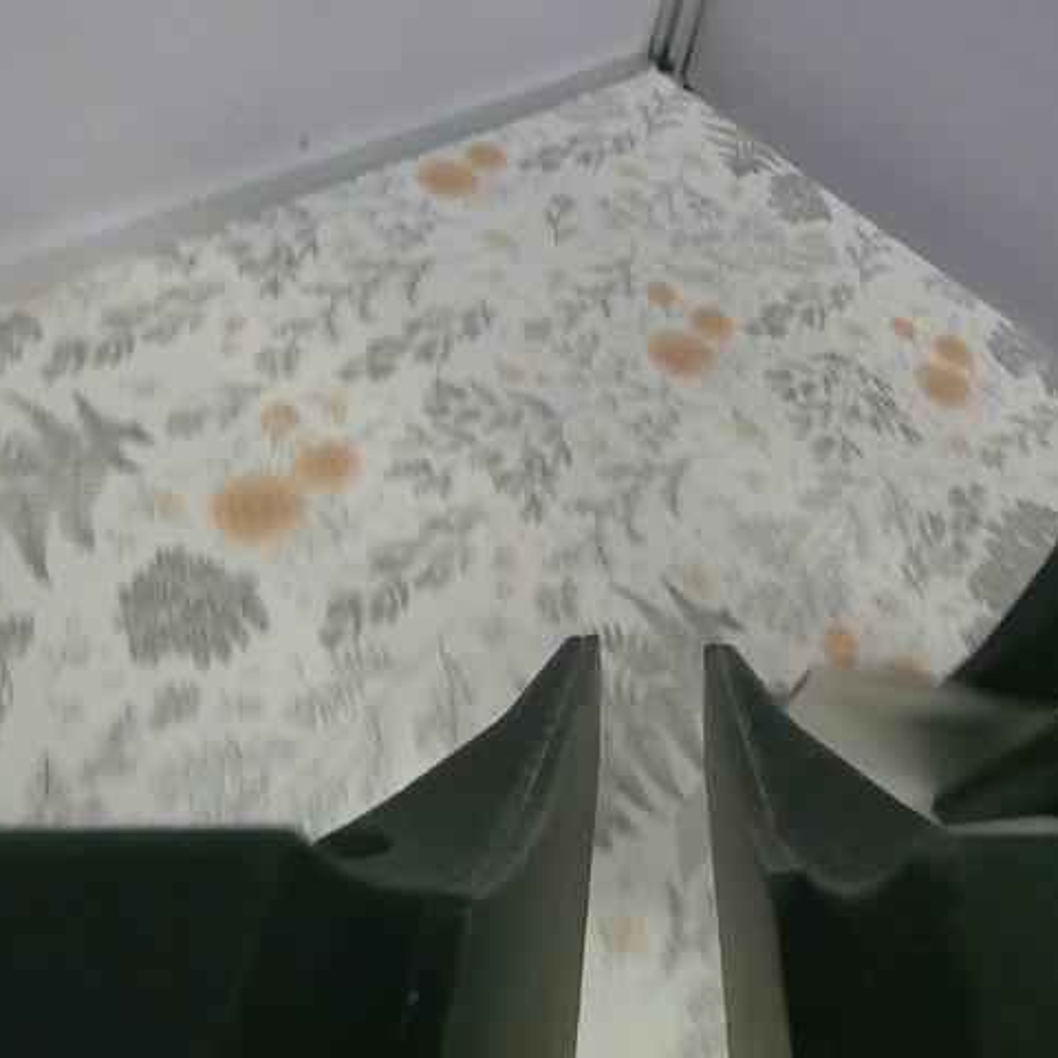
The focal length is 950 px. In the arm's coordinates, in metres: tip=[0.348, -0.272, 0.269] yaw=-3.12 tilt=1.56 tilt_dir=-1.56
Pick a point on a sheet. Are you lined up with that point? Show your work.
Sheet: at (188, 523)
Spot straight below the gripper: (486, 1026)
Gap right in the image ≈ -0.160 m
Gap up in the image ≈ 0.198 m
Image right, in the arm's axes = (cos(yaw), sin(yaw)) = (cos(-3.12), sin(-3.12)) = (-1.000, -0.022)
Image up, in the arm's axes = (-sin(yaw), cos(yaw)) = (0.022, -1.000)
Move = gap right * image right + gap up * image up = -0.160 * (-1.000, -0.022) + 0.198 * (0.022, -1.000) = (0.164, -0.194) m
Target = tip + move = (0.348, -0.272) + (0.164, -0.194) = (0.512, -0.466) m
Length of the move = sqrt(0.164^2 + (-0.194)^2) = 0.254 m
Lined up (within 0.02 m)? 0.254 >= 0.02, so no
